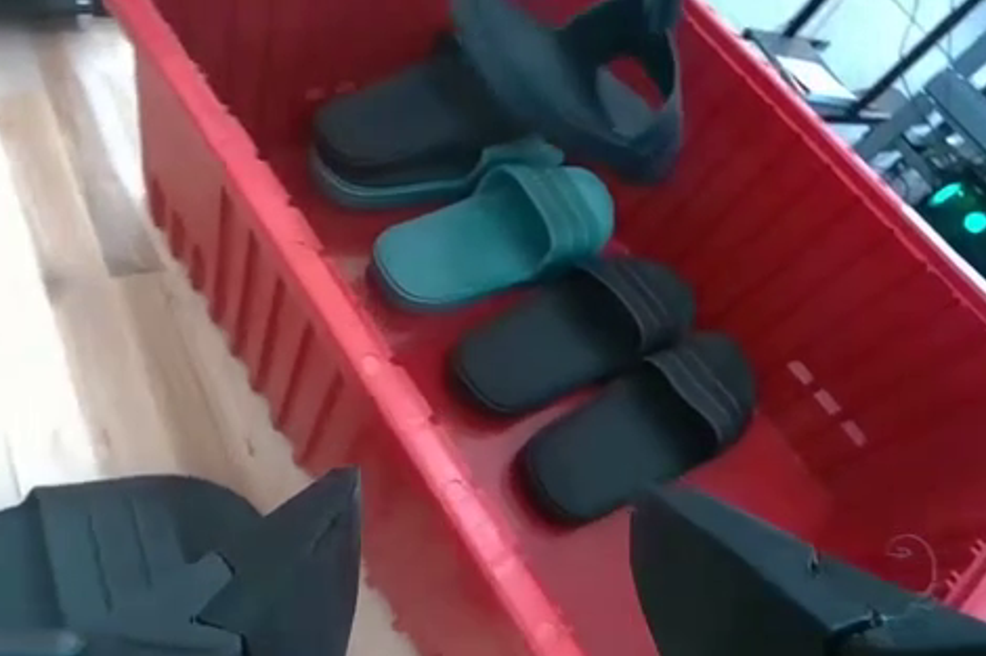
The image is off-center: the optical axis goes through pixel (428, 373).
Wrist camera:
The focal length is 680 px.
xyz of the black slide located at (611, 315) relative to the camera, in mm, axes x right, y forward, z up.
149, 559, 50
